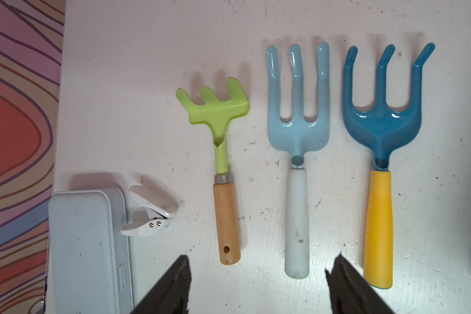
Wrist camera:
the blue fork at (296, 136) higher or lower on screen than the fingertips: higher
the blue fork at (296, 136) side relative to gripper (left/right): right
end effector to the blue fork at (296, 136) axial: 149 mm
